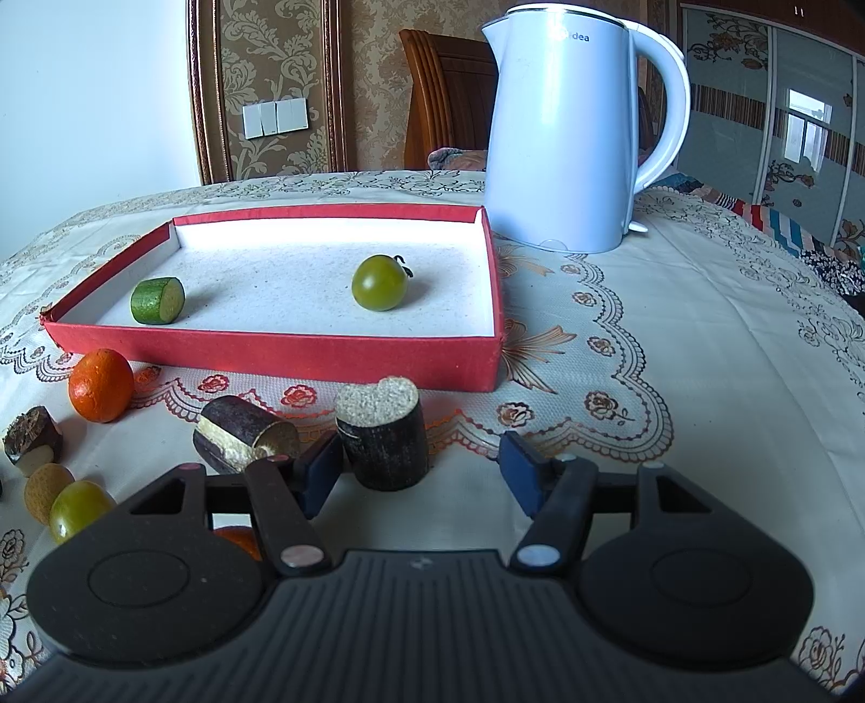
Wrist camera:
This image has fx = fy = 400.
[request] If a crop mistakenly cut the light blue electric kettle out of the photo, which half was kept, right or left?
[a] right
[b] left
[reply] b
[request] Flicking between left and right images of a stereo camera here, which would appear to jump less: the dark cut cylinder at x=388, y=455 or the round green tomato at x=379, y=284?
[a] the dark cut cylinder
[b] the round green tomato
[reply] b
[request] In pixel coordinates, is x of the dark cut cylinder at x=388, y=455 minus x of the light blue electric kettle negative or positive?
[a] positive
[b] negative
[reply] b
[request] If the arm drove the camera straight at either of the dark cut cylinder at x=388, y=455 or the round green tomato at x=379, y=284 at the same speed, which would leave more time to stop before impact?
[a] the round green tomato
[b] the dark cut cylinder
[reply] a
